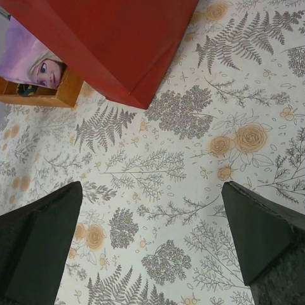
How far is the table cover near (157, 190) beyond where the jaws currently end, along the gripper axis? Answer in a sentence. The along-axis distance from the fingertips to the table cover near (157, 190) works out to 11.9 cm.
Measure the sideways offset of the table cover near (157, 190) from the jaws. Answer in a sentence. Relative to the jaws, the side-to-side position of the table cover near (157, 190) is 0.7 cm to the right.
